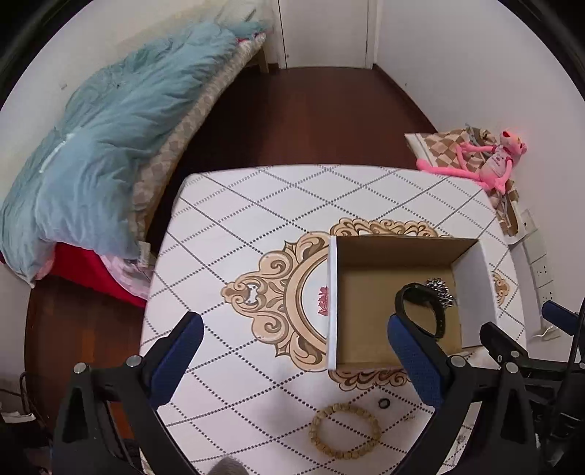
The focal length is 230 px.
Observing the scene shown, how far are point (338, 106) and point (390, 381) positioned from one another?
4.919 ft

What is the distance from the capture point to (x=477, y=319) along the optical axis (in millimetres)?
182

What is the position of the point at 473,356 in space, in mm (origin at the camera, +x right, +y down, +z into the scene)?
(230, 139, 194)

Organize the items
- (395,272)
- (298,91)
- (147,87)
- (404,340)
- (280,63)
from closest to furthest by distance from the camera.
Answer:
(404,340)
(395,272)
(147,87)
(298,91)
(280,63)

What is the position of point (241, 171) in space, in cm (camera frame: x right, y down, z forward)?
(-8.9, -13.0, 35.8)

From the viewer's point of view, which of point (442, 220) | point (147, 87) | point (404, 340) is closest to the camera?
point (404, 340)

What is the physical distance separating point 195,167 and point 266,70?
143.1cm

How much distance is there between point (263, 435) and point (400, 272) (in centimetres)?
25.2

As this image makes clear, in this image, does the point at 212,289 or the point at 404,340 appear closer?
the point at 404,340

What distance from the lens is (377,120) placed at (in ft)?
3.763

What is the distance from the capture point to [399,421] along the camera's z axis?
0.175m

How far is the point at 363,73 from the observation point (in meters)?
1.567

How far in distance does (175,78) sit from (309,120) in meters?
0.883

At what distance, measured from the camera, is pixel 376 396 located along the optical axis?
0.194m

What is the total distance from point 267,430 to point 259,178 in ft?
1.154

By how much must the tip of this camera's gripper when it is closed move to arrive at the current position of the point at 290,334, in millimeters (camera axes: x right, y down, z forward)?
(-4, 61, 106)

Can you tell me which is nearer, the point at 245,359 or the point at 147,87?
the point at 245,359

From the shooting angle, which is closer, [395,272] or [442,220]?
[395,272]

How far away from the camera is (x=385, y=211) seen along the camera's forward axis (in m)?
0.300

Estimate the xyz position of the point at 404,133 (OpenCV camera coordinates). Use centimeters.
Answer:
(64.6, -67.3, 108.1)

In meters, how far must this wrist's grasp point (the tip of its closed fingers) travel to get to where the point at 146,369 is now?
0.089

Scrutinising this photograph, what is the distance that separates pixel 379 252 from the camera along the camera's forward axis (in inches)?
8.98

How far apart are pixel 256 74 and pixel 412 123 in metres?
1.516

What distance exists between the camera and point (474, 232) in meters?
0.272

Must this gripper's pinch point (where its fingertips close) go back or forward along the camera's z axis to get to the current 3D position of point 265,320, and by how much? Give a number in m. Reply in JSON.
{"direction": "forward", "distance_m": 0.114}

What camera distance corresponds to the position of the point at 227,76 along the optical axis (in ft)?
2.399

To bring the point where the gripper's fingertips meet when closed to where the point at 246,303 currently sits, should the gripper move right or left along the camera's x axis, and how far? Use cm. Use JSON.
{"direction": "left", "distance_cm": 5.5}
